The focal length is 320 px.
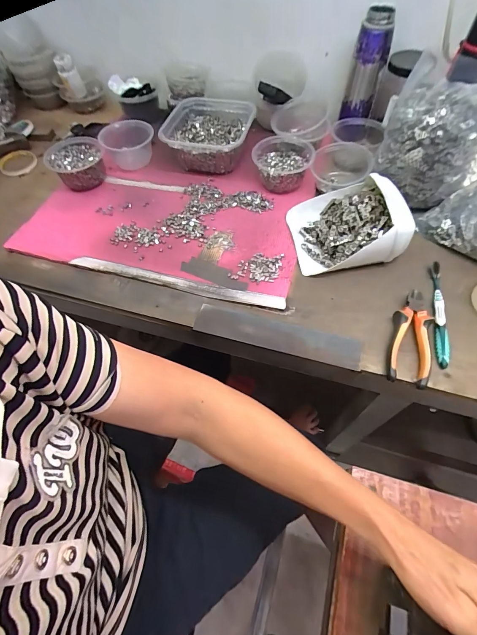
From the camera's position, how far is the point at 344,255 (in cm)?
52.2

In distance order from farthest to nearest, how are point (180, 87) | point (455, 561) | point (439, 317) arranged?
point (180, 87), point (439, 317), point (455, 561)

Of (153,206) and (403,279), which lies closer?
(403,279)

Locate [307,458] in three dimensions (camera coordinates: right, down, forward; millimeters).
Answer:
(66, 135, 309)

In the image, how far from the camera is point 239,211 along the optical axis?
61.2 cm

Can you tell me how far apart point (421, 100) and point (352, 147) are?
0.475 feet

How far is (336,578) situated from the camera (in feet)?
1.207

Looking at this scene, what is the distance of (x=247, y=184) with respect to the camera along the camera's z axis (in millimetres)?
641

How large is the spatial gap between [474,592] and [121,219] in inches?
26.39

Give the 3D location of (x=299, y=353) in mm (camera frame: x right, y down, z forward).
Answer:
(87, 52, 462)

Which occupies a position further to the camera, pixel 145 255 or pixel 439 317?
pixel 145 255

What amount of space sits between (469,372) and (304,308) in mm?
241

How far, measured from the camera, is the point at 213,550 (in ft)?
1.487

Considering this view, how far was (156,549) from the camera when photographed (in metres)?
0.449

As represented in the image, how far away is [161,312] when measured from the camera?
0.516 meters

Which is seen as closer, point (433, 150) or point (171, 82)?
point (433, 150)

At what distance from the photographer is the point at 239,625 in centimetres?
82.8

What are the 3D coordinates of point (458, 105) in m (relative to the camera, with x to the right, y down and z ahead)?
(0.327, -0.317, 0.482)

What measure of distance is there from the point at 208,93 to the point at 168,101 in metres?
0.102

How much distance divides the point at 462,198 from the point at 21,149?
927mm

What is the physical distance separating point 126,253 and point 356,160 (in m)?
0.492

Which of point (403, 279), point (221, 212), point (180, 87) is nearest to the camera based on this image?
point (403, 279)

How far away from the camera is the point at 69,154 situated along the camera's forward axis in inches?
25.87
